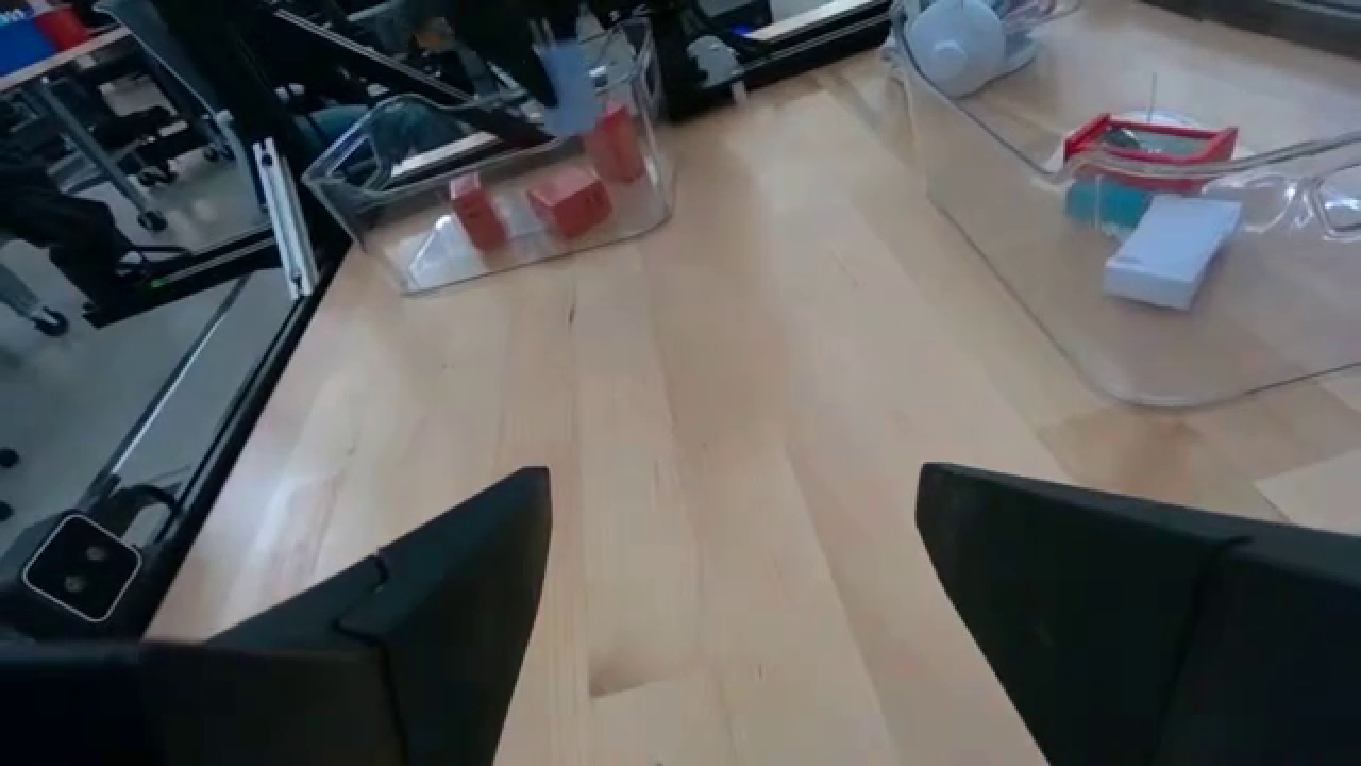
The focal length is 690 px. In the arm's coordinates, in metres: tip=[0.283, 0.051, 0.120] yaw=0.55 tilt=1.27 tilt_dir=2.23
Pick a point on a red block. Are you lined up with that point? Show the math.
Red block: at (568, 198)
Spot straight below the gripper: below the image
Gap right in the image ≈ -0.131 m
Gap up in the image ≈ 0.411 m
Image right, in the arm's axes = (cos(yaw), sin(yaw)) = (cos(0.55), sin(0.55)) = (0.853, 0.523)
Image up, in the arm's axes = (-sin(yaw), cos(yaw)) = (-0.523, 0.853)
Move = gap right * image right + gap up * image up = -0.131 * (0.853, 0.523) + 0.411 * (-0.523, 0.853) = (-0.327, 0.282) m
Target = tip + move = (0.283, 0.051) + (-0.327, 0.282) = (-0.044, 0.333) m
Length of the move = sqrt((-0.327)^2 + 0.282^2) = 0.432 m
Lined up (within 0.02 m)? 0.432 >= 0.02, so no
